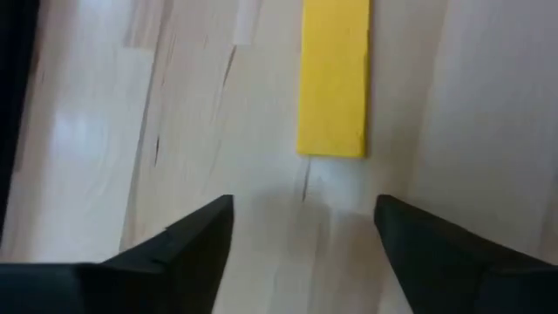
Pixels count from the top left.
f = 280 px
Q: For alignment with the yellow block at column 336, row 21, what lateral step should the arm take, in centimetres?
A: 1.1cm right
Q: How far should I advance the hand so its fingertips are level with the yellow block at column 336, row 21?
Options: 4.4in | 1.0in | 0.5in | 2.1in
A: 1.0in
